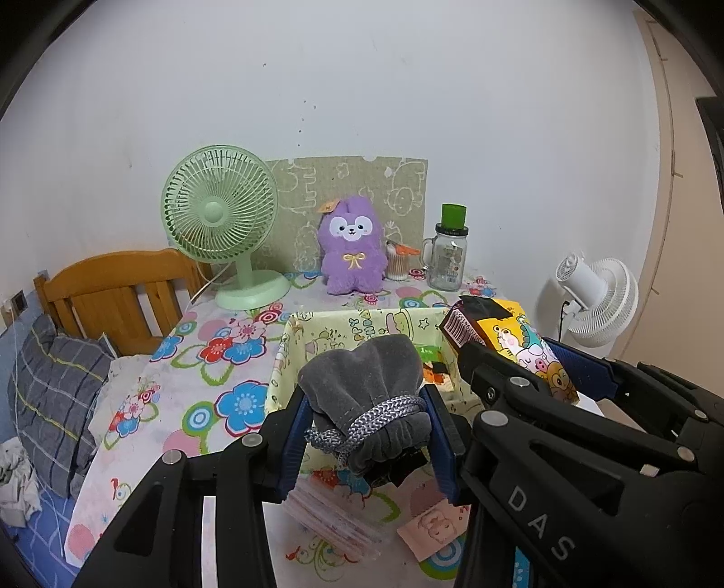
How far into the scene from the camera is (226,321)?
19.07 inches

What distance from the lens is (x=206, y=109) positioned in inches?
17.43

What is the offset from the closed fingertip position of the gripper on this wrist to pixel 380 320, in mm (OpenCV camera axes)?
(19, -29, 198)

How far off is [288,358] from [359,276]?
32.0 cm

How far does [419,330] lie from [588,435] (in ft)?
0.949

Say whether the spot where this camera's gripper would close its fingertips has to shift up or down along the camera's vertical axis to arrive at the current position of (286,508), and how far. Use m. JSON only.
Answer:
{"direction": "down", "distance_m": 0.145}

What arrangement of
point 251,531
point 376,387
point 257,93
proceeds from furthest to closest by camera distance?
point 257,93
point 376,387
point 251,531

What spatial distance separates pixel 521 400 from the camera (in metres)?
0.070

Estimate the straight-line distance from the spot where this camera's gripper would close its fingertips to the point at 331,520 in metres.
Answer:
0.149

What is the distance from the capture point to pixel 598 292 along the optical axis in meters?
0.579

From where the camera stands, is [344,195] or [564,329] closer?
[344,195]

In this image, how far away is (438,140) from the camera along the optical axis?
1.811 feet

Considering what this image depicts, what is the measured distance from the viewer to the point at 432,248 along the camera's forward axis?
57.5 centimetres

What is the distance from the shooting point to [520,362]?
111 millimetres

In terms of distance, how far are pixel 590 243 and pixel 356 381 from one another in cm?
103.9

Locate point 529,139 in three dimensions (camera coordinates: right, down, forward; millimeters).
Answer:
(446, -480, 544)

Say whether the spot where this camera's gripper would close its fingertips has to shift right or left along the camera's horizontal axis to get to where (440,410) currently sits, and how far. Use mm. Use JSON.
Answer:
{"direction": "right", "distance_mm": 26}

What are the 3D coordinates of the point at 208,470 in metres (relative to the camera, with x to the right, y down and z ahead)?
(-0.045, 0.044, 0.062)

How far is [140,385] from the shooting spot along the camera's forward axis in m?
0.325

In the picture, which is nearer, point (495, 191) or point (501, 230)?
point (495, 191)

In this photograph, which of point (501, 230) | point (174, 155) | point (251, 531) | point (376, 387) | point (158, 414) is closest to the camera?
point (251, 531)

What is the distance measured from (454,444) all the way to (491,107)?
76.9 centimetres

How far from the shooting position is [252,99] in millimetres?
455

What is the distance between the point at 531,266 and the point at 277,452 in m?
0.885

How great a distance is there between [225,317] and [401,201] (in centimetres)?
47.5

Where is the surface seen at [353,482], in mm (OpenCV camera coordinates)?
(-11, 163, 238)

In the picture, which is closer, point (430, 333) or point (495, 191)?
point (430, 333)
